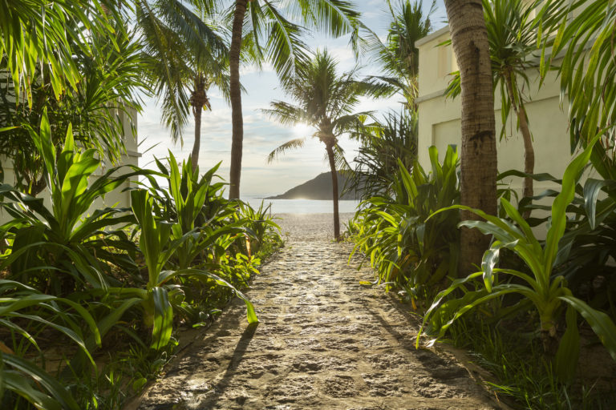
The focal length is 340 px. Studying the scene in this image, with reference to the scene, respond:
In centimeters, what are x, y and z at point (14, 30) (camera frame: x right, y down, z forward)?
(-184, -110, 215)

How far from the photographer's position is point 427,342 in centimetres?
212

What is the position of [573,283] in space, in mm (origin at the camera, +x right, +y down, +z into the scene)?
(1478, 436, 1917)

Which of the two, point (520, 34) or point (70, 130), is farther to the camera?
point (520, 34)

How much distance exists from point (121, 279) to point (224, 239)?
34.4 inches

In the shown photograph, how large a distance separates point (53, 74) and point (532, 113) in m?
5.10

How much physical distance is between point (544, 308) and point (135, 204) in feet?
7.57

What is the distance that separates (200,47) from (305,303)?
6.76m

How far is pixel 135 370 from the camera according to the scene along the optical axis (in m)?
1.75

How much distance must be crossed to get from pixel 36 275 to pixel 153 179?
1126 millimetres

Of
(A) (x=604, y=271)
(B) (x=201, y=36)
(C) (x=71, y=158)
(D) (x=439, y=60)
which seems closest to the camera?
(A) (x=604, y=271)

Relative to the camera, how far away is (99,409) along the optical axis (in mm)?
1397

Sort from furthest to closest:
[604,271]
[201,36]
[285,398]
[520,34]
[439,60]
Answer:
[201,36] → [439,60] → [520,34] → [604,271] → [285,398]

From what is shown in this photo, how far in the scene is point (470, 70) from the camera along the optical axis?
2.45 metres

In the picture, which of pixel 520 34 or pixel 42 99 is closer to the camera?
pixel 520 34

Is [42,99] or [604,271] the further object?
[42,99]

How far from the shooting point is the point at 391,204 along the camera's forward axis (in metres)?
3.31

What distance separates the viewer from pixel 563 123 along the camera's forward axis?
4098 mm

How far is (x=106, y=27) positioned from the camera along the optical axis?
2818 millimetres

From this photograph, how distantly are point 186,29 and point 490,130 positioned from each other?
700 centimetres

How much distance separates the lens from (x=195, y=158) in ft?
42.4

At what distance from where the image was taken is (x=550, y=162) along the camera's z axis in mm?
4223

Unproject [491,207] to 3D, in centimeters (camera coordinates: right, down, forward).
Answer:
(130, 1, 245)
